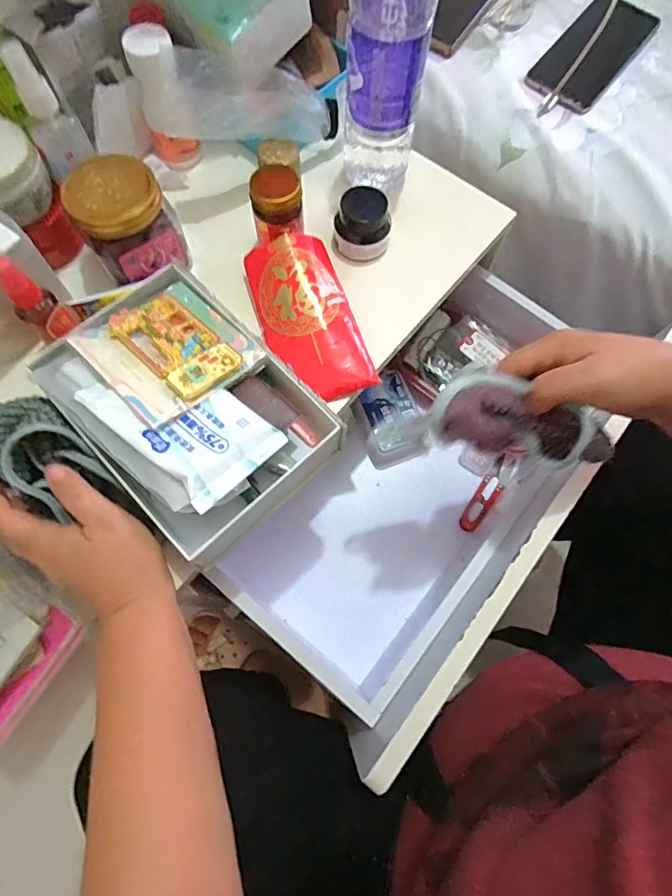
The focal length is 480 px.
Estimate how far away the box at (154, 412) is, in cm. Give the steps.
Endpoints: (102, 309), (273, 511)
Real size: about 19.7 cm
Apparent size = sqrt((273 - 102)^2 + (511 - 309)^2) = 265 px
Distance = focal length * real size / apparent size = 480 * 19.7 / 265 = 35.7 cm
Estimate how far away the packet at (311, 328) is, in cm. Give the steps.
Endpoints: (277, 237), (342, 399)
Real size: about 14.9 cm
Apparent size = sqrt((342 - 277)^2 + (399 - 237)^2) = 175 px
Distance = focal length * real size / apparent size = 480 * 14.9 / 175 = 40.9 cm
